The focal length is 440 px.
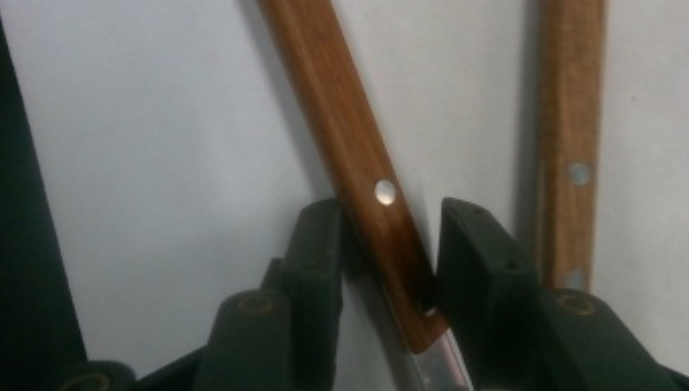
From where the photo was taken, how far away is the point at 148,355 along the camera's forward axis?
0.10 meters

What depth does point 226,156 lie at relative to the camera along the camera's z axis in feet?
0.35

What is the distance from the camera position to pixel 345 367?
4.45 inches

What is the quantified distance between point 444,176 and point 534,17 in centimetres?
5.0

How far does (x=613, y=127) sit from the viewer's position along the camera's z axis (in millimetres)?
124

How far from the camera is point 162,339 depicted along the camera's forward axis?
10.5 cm

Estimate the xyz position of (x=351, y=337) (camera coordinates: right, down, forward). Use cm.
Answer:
(0.2, 3.7, 11.3)

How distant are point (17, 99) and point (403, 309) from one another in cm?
9.6

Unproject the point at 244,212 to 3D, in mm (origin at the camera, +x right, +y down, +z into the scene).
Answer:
(-24, 4, 107)

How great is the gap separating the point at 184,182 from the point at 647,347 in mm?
140

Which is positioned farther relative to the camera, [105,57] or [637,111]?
[637,111]

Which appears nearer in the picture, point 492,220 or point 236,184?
point 492,220

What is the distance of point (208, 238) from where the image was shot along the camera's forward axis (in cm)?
10.6

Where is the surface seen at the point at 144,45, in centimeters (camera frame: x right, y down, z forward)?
(-4.6, -3.4, 10.2)

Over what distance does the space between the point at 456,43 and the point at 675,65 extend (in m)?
0.07

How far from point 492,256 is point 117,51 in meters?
0.09

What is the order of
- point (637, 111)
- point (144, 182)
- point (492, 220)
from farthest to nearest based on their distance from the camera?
point (637, 111), point (144, 182), point (492, 220)

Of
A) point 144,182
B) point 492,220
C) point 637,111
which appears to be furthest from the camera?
point 637,111

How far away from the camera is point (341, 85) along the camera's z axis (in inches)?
3.91

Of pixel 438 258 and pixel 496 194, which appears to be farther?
pixel 496 194

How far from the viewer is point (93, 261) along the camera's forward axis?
10.2cm

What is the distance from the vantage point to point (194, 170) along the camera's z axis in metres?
0.10
